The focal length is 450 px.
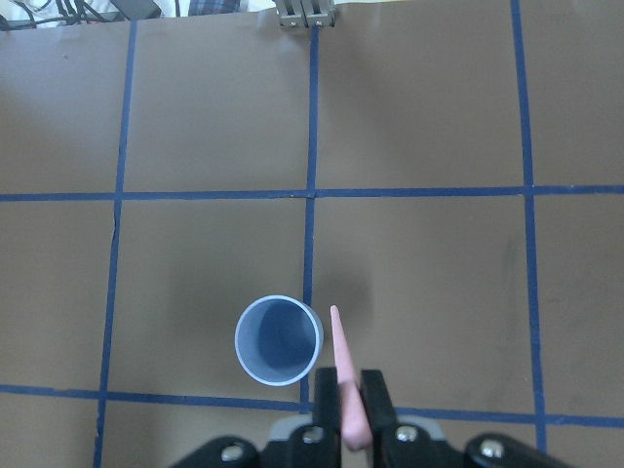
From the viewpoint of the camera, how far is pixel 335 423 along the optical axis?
12.2 centimetres

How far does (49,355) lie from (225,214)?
277 mm

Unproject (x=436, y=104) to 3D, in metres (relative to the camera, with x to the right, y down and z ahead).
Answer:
(0.142, -0.150, 0.526)

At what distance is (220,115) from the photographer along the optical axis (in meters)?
0.564

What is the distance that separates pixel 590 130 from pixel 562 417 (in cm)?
30.8

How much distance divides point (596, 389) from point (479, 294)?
0.146 m

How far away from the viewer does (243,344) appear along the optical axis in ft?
1.398

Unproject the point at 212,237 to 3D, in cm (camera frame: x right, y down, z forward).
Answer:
(-12.2, 0.4, 54.3)

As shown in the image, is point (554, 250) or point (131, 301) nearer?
point (554, 250)

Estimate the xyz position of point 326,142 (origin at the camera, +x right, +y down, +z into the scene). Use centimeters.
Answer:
(1.4, -10.9, 53.9)

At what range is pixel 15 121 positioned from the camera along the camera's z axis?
1.993ft

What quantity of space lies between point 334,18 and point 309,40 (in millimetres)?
42

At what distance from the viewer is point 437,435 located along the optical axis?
0.395 ft

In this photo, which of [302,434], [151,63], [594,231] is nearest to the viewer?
[302,434]

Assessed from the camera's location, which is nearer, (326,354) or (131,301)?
(326,354)

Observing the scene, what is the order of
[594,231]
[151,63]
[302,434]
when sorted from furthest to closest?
[151,63]
[594,231]
[302,434]

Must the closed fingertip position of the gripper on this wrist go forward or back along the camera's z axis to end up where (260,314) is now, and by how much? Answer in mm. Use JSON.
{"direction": "forward", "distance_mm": 297}

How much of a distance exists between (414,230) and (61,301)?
437 millimetres

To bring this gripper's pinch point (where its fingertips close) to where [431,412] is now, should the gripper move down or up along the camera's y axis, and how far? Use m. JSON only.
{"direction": "down", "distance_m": 0.131}

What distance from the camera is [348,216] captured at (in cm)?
52.2

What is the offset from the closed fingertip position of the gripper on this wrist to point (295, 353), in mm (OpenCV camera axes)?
(-32, 76, 347)

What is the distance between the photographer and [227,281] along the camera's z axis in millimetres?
532

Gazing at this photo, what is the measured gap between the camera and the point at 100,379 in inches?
21.17

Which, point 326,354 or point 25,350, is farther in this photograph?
point 25,350

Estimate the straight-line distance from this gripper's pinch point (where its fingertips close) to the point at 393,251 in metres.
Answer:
0.359

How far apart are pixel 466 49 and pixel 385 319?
328mm

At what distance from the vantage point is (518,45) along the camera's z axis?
0.523m
